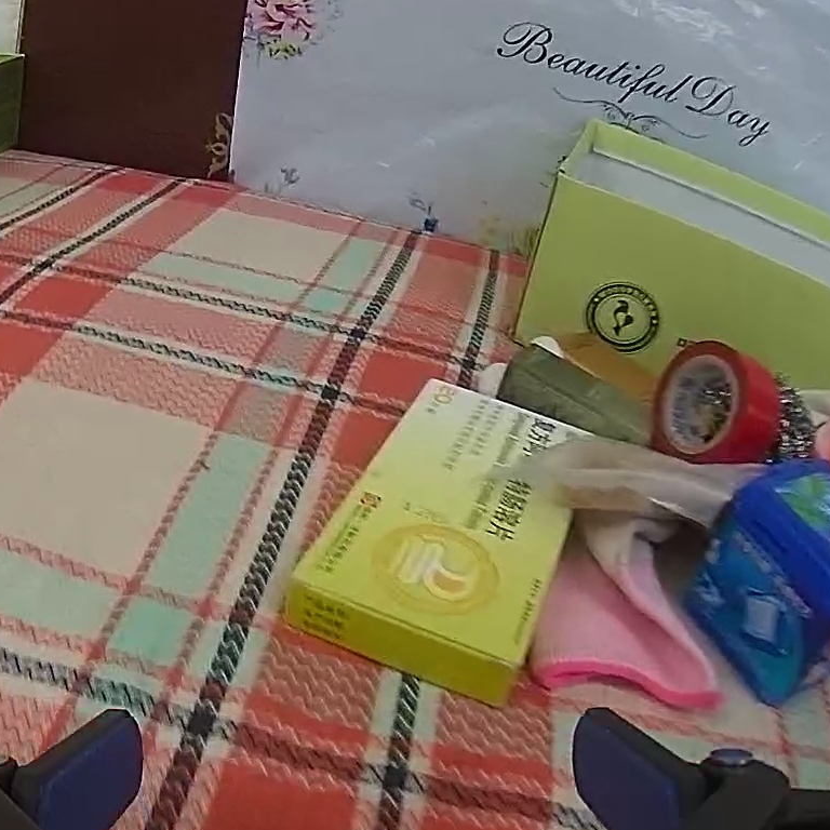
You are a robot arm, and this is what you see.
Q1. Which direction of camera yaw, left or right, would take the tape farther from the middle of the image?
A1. left

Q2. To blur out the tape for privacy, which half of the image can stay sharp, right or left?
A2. left

